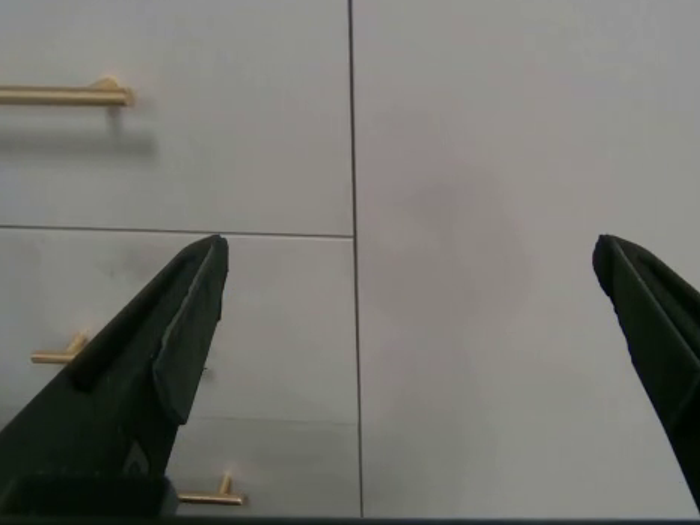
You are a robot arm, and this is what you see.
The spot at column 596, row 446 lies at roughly 53.6 centimeters from the camera.
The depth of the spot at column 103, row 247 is 39.8 centimeters.
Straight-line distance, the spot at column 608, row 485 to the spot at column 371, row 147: 52.9 centimeters.
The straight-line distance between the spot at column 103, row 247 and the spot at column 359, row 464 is 37.7 centimeters.
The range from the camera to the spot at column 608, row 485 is 58.3 centimeters.
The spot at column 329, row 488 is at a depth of 63.0 centimeters.
